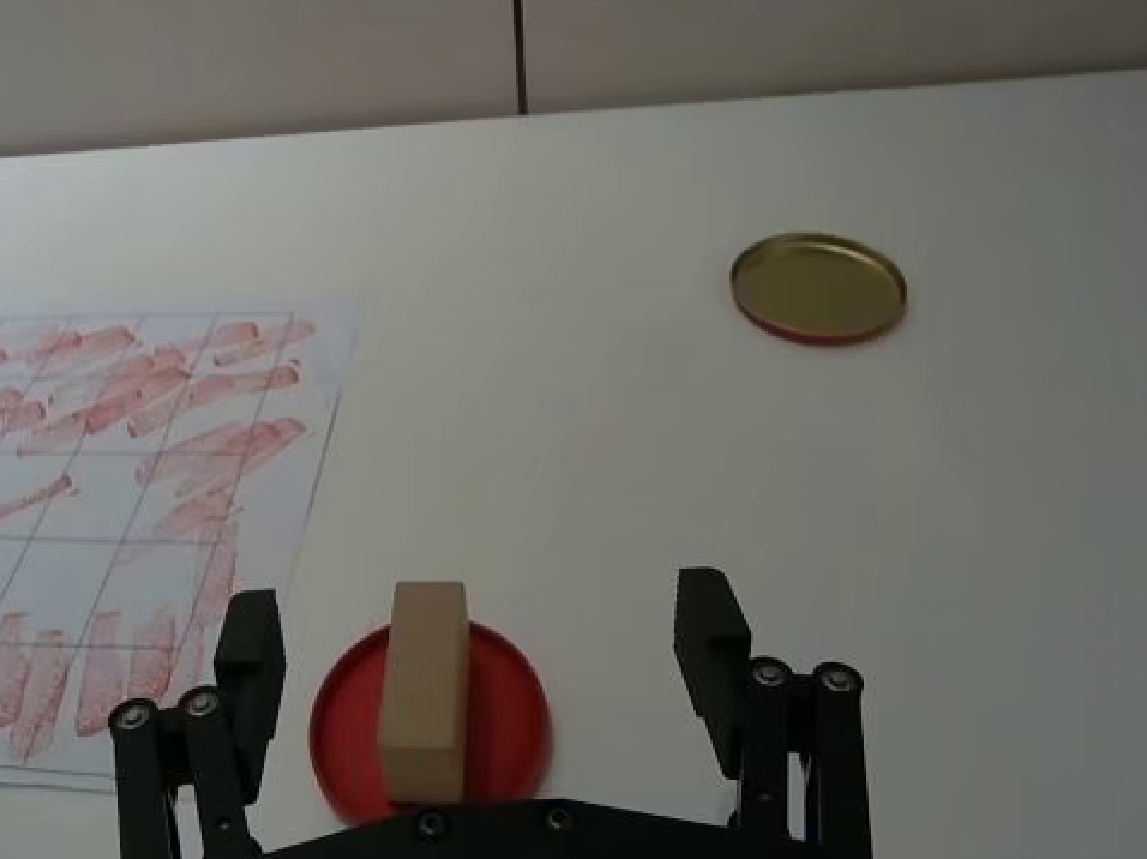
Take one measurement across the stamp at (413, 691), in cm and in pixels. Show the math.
Actual size: about 2.1 cm
Edge pixels: (383, 690), (467, 693)
Size in the image = sqrt((467 - 383)^2 + (693 - 690)^2) = 84 px
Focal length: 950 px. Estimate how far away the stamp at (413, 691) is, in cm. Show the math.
Distance from the camera = focal length * actual size / size in the image = 950 * 2.1 / 84 = 23.8 cm
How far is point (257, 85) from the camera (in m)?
0.51
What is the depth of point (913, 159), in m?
0.45
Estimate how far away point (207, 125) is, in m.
0.52
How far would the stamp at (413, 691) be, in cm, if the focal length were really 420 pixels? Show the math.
Distance from the camera = focal length * actual size / size in the image = 420 * 2.1 / 84 = 10.5 cm
